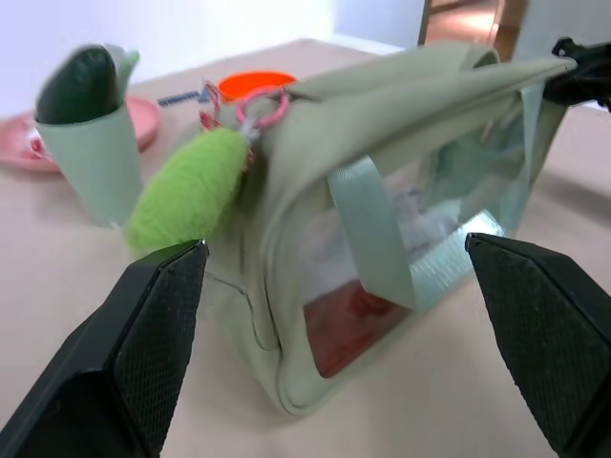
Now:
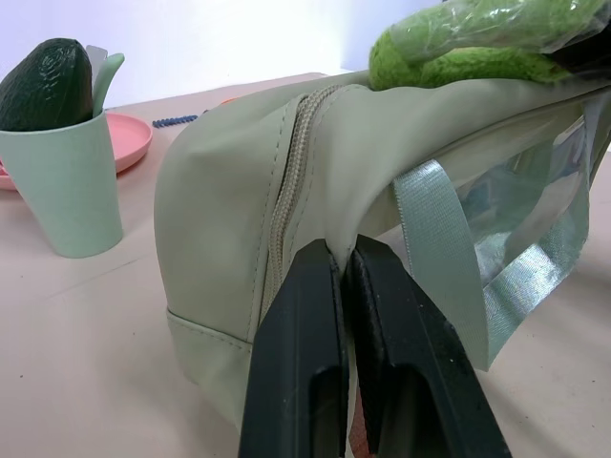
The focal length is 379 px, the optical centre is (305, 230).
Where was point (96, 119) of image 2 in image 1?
[120, 109]
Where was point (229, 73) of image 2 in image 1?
[225, 46]
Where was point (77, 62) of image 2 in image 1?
[104, 65]
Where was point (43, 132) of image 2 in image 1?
[82, 124]
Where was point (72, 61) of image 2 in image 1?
[100, 65]
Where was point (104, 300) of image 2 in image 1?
hidden
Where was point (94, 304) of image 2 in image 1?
hidden
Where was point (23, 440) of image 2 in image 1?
hidden
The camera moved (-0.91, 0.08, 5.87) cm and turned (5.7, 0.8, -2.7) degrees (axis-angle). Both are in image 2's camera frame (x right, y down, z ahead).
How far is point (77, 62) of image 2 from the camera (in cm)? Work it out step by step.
Same point in image 1: (104, 65)
Lens distortion: small
With the camera's turn undone = (104, 65) rotated by (-5.7, -0.8, 2.7) degrees = (112, 98)
Parallax in y = 98 - 62 = 36 px
Pixels from centre = 98 - 230 = -132 px
Depth = (focal length * move down - pixels from centre * move ahead) / parallax = (379 * 0.08 - (-132) * 5.87) / 36 = (30.32 - (-774.84)) / 36 = 805.16 / 36 = 22.4 cm
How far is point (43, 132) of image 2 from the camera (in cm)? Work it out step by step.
Same point in image 1: (82, 124)
Lens distortion: small
With the camera's turn undone = (82, 124) rotated by (-5.7, -0.8, 2.7) degrees = (85, 153)
Parallax in x = 85 - 43 = 42 px
Pixels from centre = 85 - 305 = -220 px
Depth = (focal length * move right - pixels from centre * move ahead) / parallax = (379 * (-0.91) - (-220) * 5.87) / 42 = (-344.89 - (-1291.4)) / 42 = 946.51 / 42 = 22.5 cm
